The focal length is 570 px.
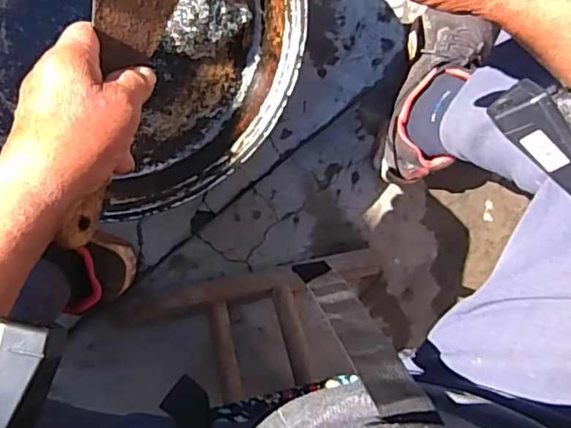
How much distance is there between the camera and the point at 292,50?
54.8 cm

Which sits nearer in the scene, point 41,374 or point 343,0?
point 41,374

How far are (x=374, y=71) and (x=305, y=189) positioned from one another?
0.186m

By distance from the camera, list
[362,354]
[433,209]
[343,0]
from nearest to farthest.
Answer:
[362,354], [343,0], [433,209]

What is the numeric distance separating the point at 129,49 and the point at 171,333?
0.493 meters

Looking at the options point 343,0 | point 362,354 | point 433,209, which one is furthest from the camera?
point 433,209

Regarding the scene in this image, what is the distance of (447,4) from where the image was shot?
0.925 feet

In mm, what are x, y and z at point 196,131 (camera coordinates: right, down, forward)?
(-99, -93, 611)

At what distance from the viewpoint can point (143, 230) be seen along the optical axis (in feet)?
2.470

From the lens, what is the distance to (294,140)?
0.757m

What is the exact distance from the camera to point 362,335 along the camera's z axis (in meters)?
0.431

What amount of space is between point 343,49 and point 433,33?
119mm

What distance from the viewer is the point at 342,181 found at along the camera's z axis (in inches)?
30.63

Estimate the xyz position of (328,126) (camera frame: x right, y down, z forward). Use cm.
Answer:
(5.6, -12.2, 76.0)

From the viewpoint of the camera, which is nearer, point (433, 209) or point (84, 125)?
point (84, 125)

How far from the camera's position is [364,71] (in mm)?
754

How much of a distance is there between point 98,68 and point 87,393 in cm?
55.9

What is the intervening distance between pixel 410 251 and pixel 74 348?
18.61 inches

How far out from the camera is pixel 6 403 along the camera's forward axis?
26.9 centimetres

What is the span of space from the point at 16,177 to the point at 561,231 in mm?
353

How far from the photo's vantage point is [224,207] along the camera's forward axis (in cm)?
75.7

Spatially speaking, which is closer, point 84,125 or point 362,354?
point 84,125

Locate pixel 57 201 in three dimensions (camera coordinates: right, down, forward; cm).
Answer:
(-12.1, -0.8, 29.2)
